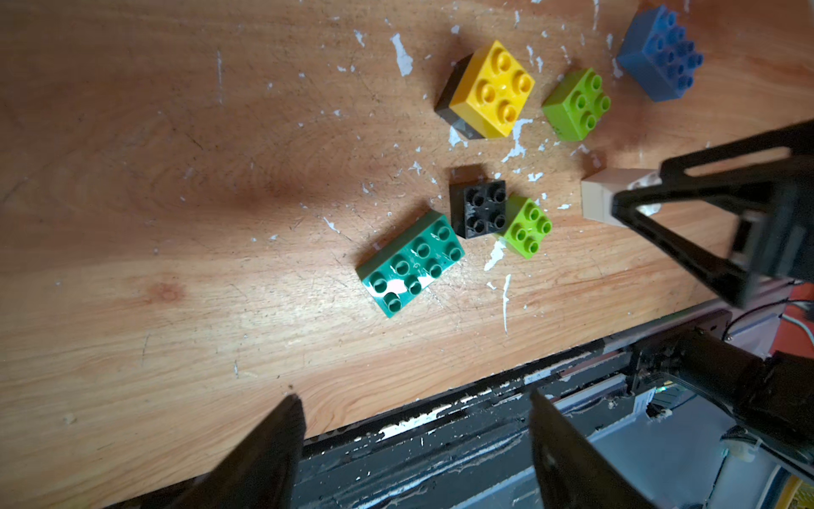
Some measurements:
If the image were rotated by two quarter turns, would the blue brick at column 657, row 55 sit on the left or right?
Left.
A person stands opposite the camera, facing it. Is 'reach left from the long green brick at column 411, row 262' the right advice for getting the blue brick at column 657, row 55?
Yes.
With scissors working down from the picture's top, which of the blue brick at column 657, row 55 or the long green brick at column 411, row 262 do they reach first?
The blue brick.
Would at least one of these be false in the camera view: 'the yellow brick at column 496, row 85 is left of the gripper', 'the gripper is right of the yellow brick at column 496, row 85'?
Yes.
